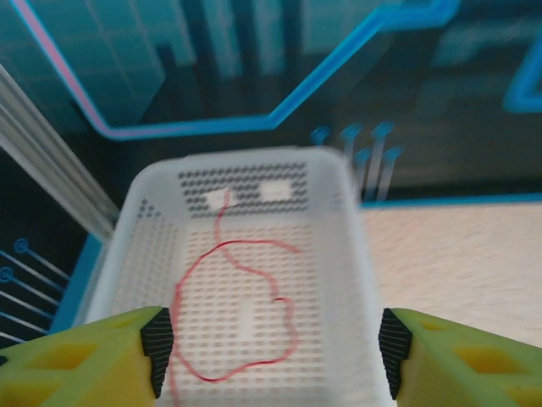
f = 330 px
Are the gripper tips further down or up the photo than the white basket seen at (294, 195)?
In the photo, the gripper tips appear further down.
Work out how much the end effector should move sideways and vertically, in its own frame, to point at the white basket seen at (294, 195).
Shift 24 millimeters to the right and 120 millimeters down.
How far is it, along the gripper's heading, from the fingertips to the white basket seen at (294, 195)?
333 millimeters ahead.
